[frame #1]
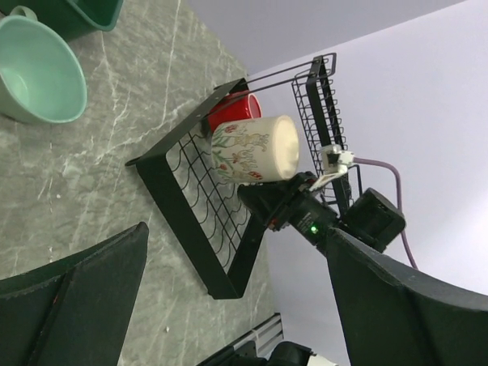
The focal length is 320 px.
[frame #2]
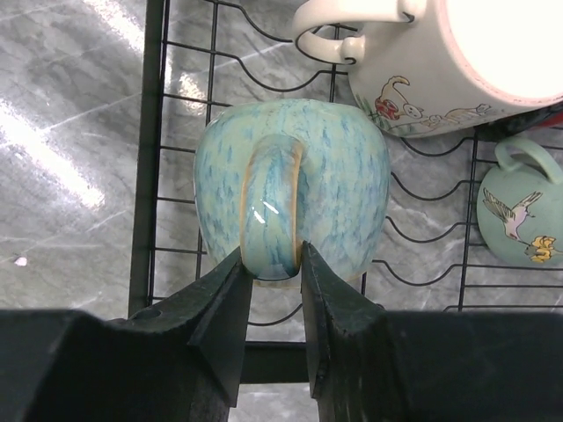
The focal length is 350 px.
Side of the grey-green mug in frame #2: right.
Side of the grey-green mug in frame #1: left.
